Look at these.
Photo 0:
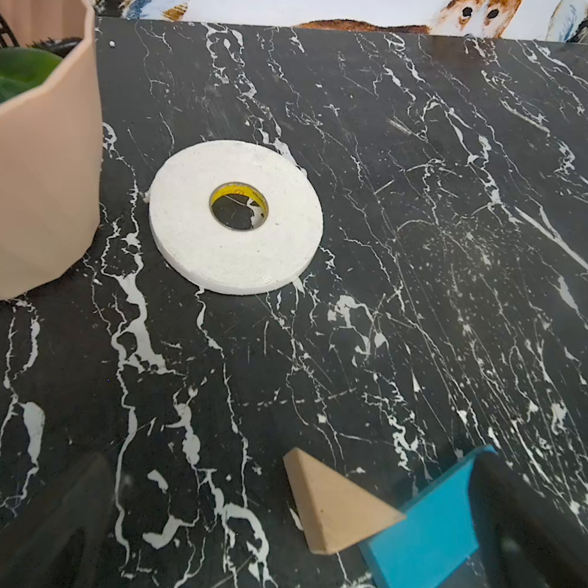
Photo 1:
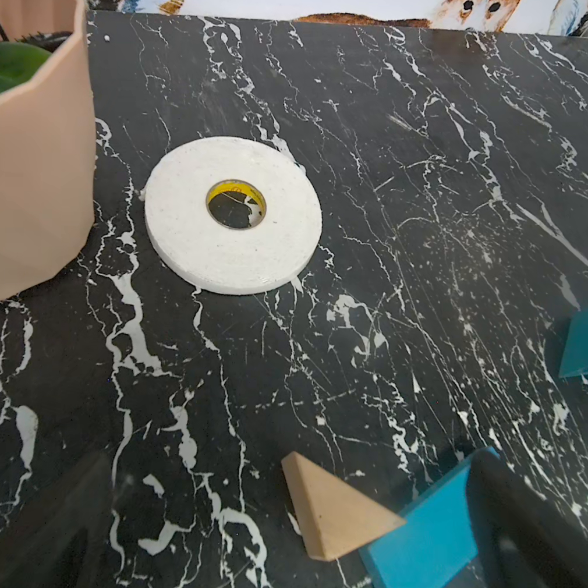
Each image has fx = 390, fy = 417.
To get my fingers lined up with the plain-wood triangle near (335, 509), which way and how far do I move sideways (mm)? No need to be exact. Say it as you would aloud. Right: nineteen millimetres.
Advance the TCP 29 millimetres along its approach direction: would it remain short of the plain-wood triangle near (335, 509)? Yes.
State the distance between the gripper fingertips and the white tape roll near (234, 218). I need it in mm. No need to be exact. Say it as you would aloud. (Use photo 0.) Two hundred two millimetres.
